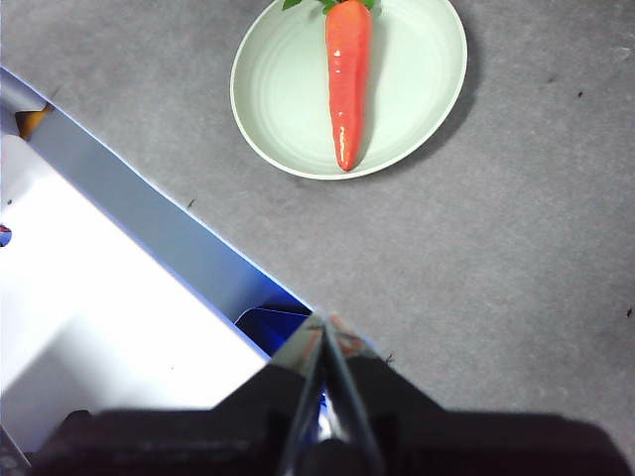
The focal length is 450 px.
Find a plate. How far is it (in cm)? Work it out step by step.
Pixel: (279, 89)
Opposite edges: (230, 89), (459, 89)
Apparent size = 459 − 230 = 229 px
Actual size ≈ 19.2 cm
Distance = focal length × actual size ÷ apparent size = 450 × 19.2 ÷ 229 = 37.7 cm
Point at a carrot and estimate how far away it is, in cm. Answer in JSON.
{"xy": [349, 24], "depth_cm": 36.6}
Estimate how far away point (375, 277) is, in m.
0.344
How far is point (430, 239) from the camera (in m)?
0.341
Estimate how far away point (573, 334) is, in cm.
30.1
